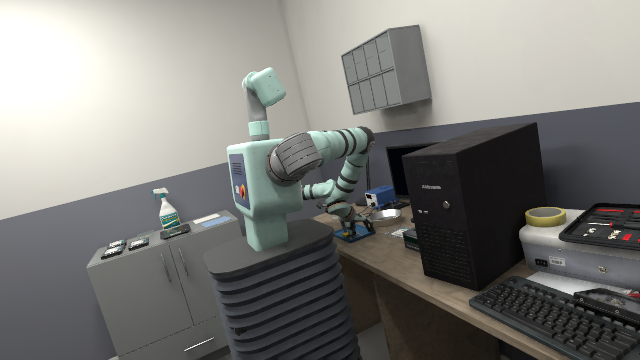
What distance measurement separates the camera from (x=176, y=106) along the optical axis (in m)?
2.34

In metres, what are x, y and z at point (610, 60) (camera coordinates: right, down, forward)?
(0.743, -0.306, 0.914)

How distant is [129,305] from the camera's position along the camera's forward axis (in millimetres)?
1912

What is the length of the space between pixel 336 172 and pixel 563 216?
172.4 centimetres

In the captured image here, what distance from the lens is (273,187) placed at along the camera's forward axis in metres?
1.02

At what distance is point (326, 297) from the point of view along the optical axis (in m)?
1.13

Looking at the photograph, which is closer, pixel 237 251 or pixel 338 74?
pixel 237 251

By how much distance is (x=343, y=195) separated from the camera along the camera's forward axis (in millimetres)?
1293

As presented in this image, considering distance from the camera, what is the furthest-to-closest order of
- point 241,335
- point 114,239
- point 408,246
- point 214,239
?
point 114,239 > point 214,239 > point 408,246 > point 241,335

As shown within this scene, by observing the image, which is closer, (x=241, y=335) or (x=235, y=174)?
(x=241, y=335)

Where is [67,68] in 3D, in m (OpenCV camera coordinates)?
(-1.478, -0.653, 2.089)

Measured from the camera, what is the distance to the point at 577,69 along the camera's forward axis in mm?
987

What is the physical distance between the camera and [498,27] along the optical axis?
1.16 metres

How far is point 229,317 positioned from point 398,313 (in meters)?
0.62

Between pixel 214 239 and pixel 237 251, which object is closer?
pixel 237 251

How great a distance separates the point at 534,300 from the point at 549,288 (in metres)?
0.06

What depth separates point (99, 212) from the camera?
219.6cm

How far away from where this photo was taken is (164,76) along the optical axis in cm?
230.2

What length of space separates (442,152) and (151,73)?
205.1 cm

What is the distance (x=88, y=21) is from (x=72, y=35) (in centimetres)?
12.4

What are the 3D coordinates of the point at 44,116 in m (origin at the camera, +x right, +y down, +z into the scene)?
(-1.587, -0.366, 2.057)

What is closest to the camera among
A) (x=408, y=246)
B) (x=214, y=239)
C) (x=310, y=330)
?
(x=310, y=330)

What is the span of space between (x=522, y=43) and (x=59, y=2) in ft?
7.90
